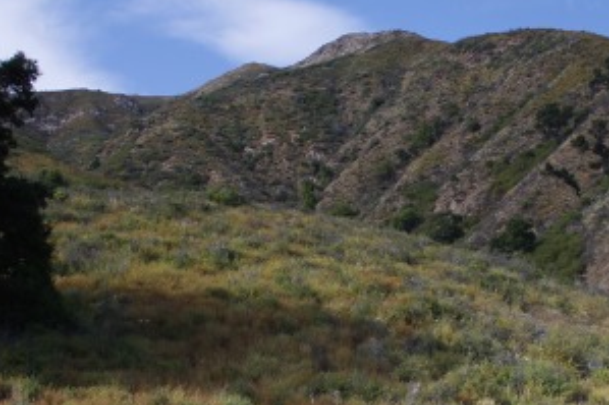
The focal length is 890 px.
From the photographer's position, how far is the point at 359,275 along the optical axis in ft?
73.8

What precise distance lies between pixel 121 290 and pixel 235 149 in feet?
192

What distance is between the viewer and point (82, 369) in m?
14.9

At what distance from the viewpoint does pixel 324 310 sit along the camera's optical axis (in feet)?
63.1

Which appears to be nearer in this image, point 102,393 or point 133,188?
point 102,393

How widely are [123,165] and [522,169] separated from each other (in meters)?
30.4

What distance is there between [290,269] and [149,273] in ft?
11.4

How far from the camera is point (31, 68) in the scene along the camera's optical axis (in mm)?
19112

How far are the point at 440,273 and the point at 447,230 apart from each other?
33.5 m

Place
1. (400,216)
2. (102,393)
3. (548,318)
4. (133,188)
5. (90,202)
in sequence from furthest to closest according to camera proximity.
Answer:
1. (400,216)
2. (133,188)
3. (90,202)
4. (548,318)
5. (102,393)

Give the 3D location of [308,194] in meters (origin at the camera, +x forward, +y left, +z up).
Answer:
(67.45, -0.40, 0.53)

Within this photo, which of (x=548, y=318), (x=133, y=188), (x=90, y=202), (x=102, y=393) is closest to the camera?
(x=102, y=393)

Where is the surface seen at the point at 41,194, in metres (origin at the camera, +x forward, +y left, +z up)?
(17.51, 4.94, 0.11)

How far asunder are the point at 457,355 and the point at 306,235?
35.9ft

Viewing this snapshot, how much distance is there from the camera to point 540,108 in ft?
232

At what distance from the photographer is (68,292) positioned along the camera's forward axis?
1898 centimetres

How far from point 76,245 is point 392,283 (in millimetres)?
7897

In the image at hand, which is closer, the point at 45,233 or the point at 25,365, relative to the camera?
the point at 25,365

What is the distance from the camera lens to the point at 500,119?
7661 cm

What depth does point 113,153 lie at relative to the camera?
7610 centimetres

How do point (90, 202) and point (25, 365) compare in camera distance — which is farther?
point (90, 202)

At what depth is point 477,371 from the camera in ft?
51.9

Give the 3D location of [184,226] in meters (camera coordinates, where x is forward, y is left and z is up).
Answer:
(26.08, 3.41, -0.75)
